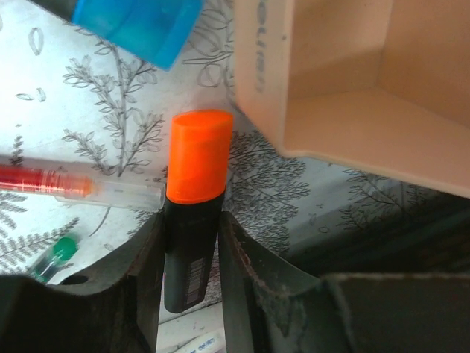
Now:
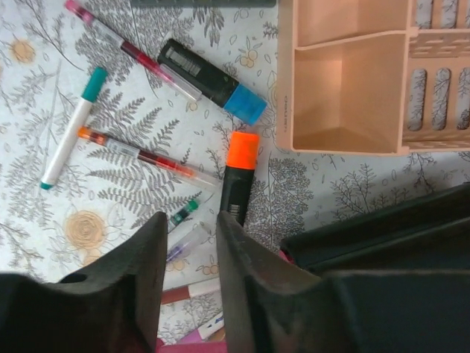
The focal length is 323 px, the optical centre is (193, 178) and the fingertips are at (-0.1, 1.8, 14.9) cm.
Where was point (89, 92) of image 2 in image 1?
out of view
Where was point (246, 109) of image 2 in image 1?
[146, 21]
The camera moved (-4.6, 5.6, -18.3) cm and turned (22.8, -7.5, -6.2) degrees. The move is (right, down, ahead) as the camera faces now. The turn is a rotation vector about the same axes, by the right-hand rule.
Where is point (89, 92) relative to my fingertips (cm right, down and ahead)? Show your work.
Same point in image 1: out of view, so can't triangulate
Estimated depth ~ 28.9 cm
Right of the camera = (x - centre x) * depth / focal length = (89 - 193) * 28.9 / 323 = -9.3 cm
Down from the camera = (y - centre y) * depth / focal length = (92 - 178) * 28.9 / 323 = -7.7 cm
From the fingertips = (right, down, depth) - fingertips = (-9.3, -7.7, 28.9) - (-0.1, 1.8, 14.9) = (-9.2, -9.5, 14.0) cm
Between the fingers? no
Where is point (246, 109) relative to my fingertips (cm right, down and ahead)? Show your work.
Same point in image 1: (146, 21)
Lens distortion: small
Without the rotation = (146, 21) rotated by (-22.8, 7.5, 6.2) degrees = (200, 159)
Shift in y = 159 - 109 = 50 px
Pixels from centre = 159 - 178 = -19 px
Depth = (focal length * move down - pixels from centre * move ahead) / shift = (323 * 5.6 - (-19) * (-18.3)) / 50 = (1808.8 - 347.7) / 50 = 1461.1 / 50 = 29.2 cm
Right of the camera = (x - centre x) * depth / focal length = (246 - 193) * 29.2 / 323 = 4.8 cm
Down from the camera = (y - centre y) * depth / focal length = (109 - 178) * 29.2 / 323 = -6.2 cm
From the fingertips = (right, down, depth) - fingertips = (4.8, -6.2, 29.2) - (-0.1, 1.8, 14.9) = (4.9, -8.0, 14.3) cm
Between the fingers? no
